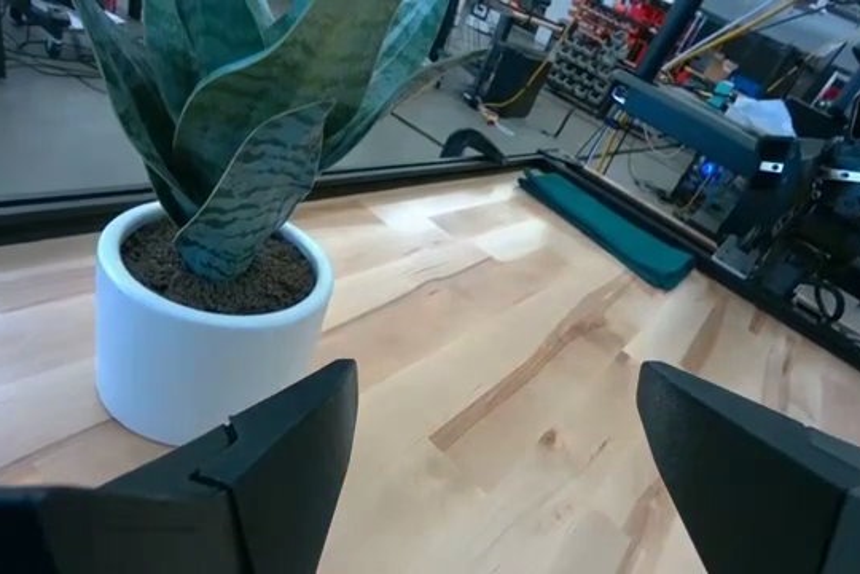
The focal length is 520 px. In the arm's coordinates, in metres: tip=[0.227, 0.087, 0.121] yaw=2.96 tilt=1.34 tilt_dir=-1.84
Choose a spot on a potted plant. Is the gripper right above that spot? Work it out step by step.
Potted plant: at (252, 93)
Spot straight below the gripper: below the picture
Error right in the picture ≈ -0.083 m
Error up in the picture ≈ 0.092 m
Picture right, in the arm's axes = (cos(yaw), sin(yaw)) = (cos(2.96), sin(2.96)) = (-0.984, 0.181)
Picture up, in the arm's axes = (-sin(yaw), cos(yaw)) = (-0.181, -0.984)
Move = error right × picture right + error up × picture up = -0.083 × (-0.984, 0.181) + 0.092 × (-0.181, -0.984) = (0.065, -0.106) m
Goal = tip + move = (0.227, 0.087) + (0.065, -0.106) = (0.292, -0.019) m
Length of the move = √(0.065² + (-0.106)²) = 0.124 m
Lined up (within 0.02 m)? 0.124 ≥ 0.02, so no
